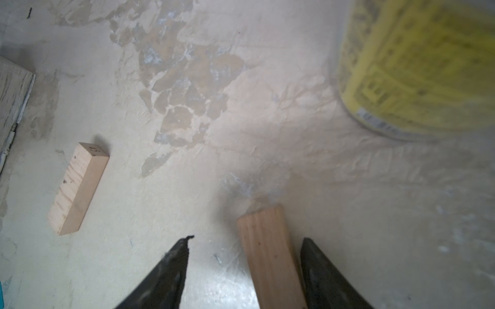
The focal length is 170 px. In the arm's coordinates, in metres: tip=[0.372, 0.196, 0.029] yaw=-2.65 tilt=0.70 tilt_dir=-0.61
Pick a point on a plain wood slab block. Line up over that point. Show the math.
Plain wood slab block: pixel (270, 257)
Going straight down, the gripper lands at: (242, 251)
Offset right in the picture ≈ 0.016 m
Offset up in the picture ≈ 0.000 m
Picture right, in the arm's axes = (cos(yaw), sin(yaw)) = (cos(-2.65), sin(-2.65)) = (-0.882, -0.472)
Picture up, in the arm's axes = (-sin(yaw), cos(yaw)) = (0.472, -0.882)
Move = offset right · picture right + offset up · picture up = 0.016 · (-0.882, -0.472) + 0.000 · (0.472, -0.882) = (-0.014, -0.008) m
Target = tip + move = (0.372, 0.196) + (-0.014, -0.008) = (0.358, 0.188) m
Length of the move = √((-0.014)² + (-0.008)²) = 0.016 m
Lined up before moving (within 0.02 m)? 0.016 < 0.02, so yes
